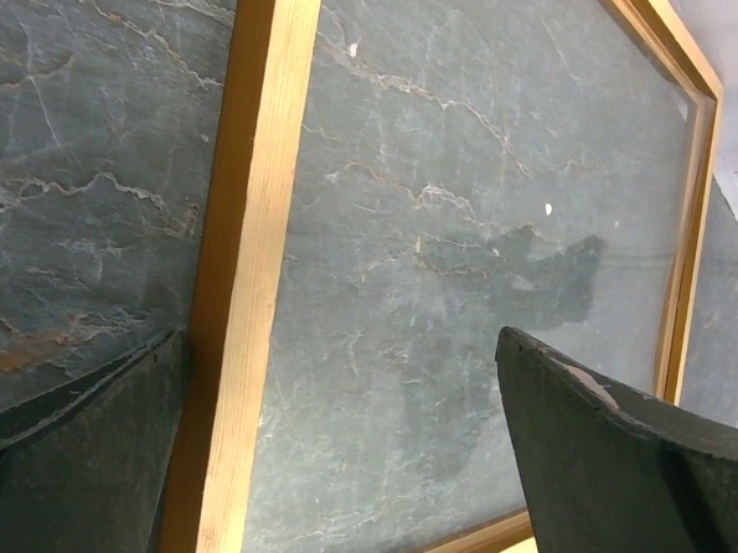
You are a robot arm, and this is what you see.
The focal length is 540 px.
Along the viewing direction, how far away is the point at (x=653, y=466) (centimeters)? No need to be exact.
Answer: 7
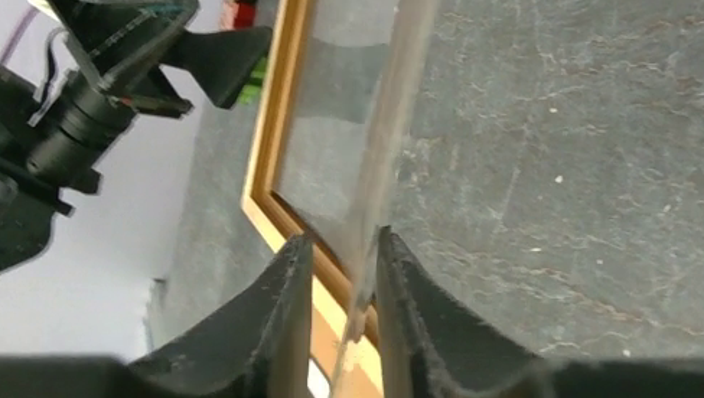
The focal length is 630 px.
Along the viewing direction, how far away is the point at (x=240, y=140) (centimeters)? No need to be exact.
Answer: 59
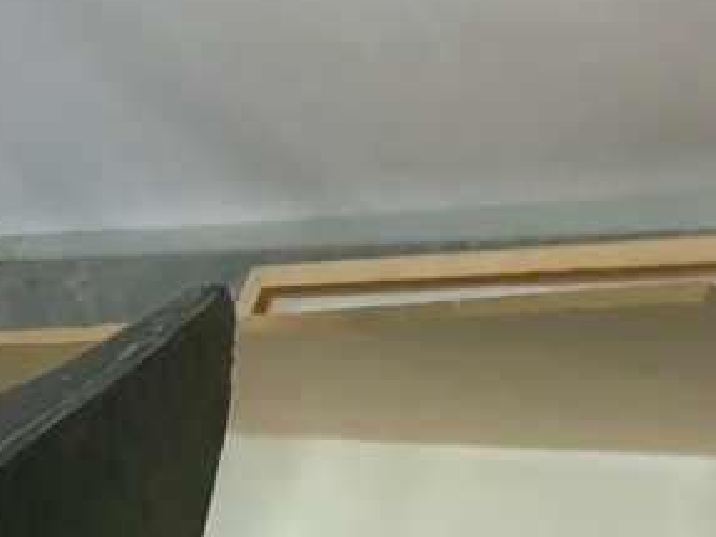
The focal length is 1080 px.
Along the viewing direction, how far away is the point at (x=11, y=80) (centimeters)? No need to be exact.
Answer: 67
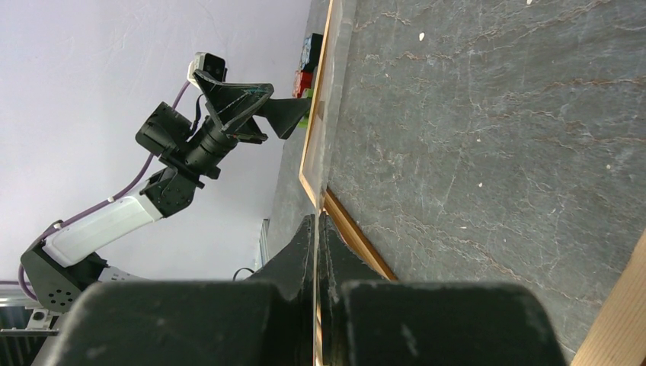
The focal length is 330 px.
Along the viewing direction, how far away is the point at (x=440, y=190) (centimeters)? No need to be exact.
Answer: 22
